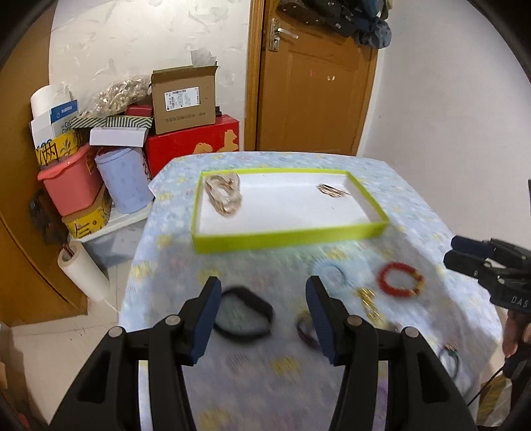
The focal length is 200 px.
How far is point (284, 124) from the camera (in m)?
0.987
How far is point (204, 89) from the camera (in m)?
0.612
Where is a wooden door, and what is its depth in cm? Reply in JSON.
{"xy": [315, 96], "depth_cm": 93.7}
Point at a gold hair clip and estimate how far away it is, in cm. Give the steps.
Location: (332, 190)
Endpoints: (316, 186), (346, 196)
Apparent size = √((346 - 316)² + (196 - 186)²) = 32 px
Actual size ≈ 5.8 cm
Distance = focal length · actual size / apparent size = 200 · 5.8 / 32 = 36.2 cm
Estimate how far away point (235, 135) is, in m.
0.798
